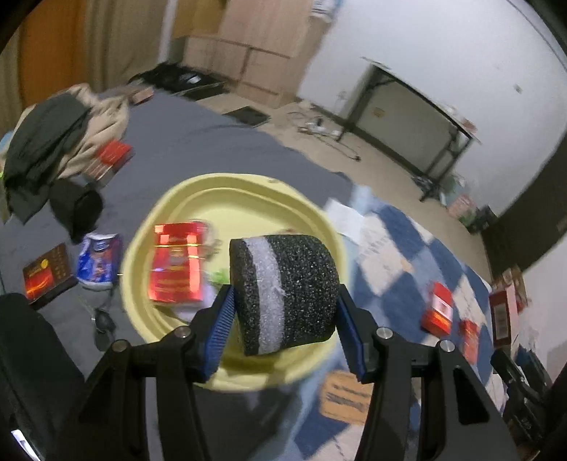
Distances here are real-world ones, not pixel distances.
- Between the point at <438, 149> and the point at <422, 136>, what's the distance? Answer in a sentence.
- distance from the point at <438, 149> to the point at <422, 136> is roughly 0.20 meters
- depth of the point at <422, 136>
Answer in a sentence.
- The point at <422, 136> has a depth from the camera of 1.60 meters.
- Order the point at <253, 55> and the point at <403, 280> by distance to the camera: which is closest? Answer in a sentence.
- Measured from the camera, the closer of the point at <253, 55> and the point at <403, 280> is the point at <403, 280>.
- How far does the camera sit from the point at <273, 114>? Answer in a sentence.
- In camera coordinates, the point at <273, 114> has a depth of 1.57 meters.
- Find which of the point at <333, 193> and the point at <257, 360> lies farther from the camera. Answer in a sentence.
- When the point at <333, 193> and the point at <257, 360> are compared by camera distance, the farther is the point at <333, 193>.
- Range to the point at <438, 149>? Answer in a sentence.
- The range from the camera to the point at <438, 149> is 1.59 meters.
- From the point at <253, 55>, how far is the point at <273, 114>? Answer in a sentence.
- Going straight from the point at <253, 55> to the point at <273, 114> covers 0.54 meters.
